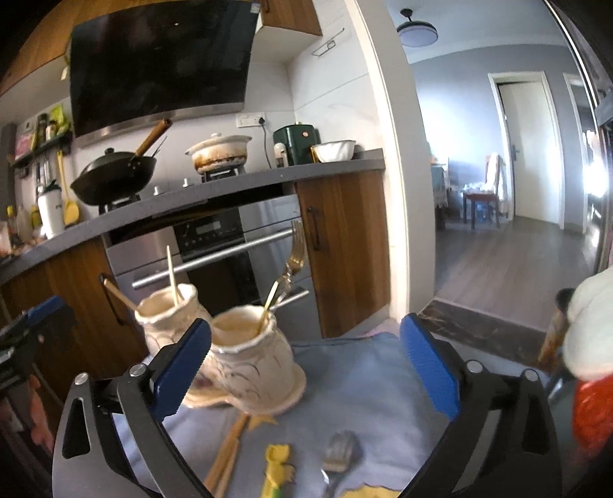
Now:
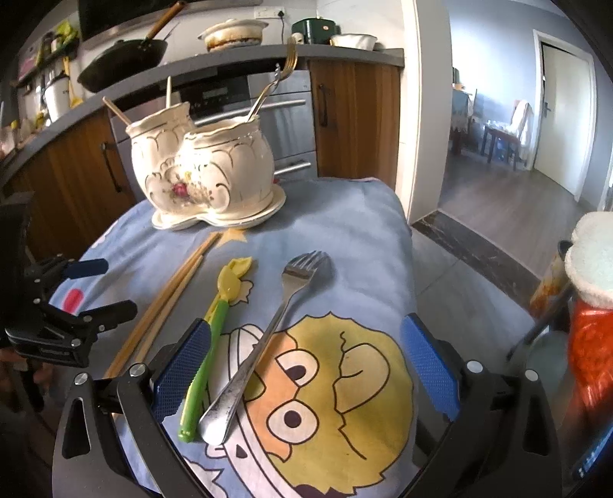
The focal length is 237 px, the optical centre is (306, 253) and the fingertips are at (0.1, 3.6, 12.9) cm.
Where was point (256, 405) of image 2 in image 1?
out of view
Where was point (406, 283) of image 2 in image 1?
[422, 445]
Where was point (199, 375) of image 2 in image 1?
out of view
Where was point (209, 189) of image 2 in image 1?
[239, 392]
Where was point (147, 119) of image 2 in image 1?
[160, 318]
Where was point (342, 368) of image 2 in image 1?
out of view
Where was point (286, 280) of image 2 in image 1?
[326, 468]
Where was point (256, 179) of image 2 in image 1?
[281, 380]
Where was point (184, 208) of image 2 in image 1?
[209, 392]
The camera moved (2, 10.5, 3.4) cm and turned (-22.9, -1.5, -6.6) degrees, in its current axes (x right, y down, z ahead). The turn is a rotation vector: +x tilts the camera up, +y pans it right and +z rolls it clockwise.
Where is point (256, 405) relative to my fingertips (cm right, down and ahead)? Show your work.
In image 1: out of view, so can't triangulate
Depth by eye ≈ 11.8 cm
Right of the camera ≈ -3.0 cm
Down from the camera ≈ 9.0 cm
From the fingertips = (right, down, depth) − fingertips = (-3.0, 9.0, 11.8) − (0.1, 3.6, 12.9) = (-3.1, 5.4, -1.1) cm
Would the fingertips close on that exact spot? no
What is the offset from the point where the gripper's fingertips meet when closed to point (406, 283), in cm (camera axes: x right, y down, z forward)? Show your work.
In image 1: (422, 445)
Lens distortion: too large to triangulate
Depth by eye ≈ 18.2 cm
Right of the camera ≈ 8.2 cm
Down from the camera ≈ 2.5 cm
From the fingertips = (right, down, depth) − fingertips = (8.2, 2.5, 18.2) − (0.1, 3.6, 12.9) = (8.1, -1.1, 5.3) cm
Would the fingertips close on that exact spot? no
